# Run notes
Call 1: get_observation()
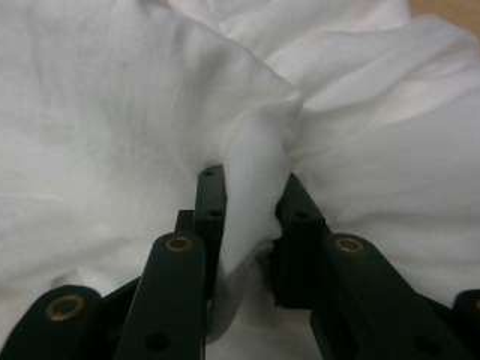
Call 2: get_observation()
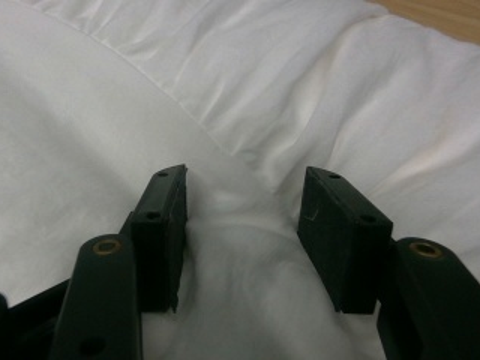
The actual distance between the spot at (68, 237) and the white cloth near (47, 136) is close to 6.5 cm.
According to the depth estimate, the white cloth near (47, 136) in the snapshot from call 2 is 15.5 cm from the camera.
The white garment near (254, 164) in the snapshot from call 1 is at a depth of 9.0 cm.
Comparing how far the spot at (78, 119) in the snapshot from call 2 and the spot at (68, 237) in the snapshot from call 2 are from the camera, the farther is the spot at (78, 119) in the snapshot from call 2.
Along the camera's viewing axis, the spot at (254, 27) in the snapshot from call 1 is 14.9 cm out.
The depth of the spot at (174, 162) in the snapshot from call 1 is 11.9 cm.
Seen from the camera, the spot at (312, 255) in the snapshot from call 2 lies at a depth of 10.1 cm.
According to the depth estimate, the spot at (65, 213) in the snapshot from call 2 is 12.5 cm from the camera.
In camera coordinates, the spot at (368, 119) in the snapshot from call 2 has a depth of 15.9 cm.
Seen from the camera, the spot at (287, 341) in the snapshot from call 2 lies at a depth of 9.2 cm.
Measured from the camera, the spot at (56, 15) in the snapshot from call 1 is 13.4 cm away.
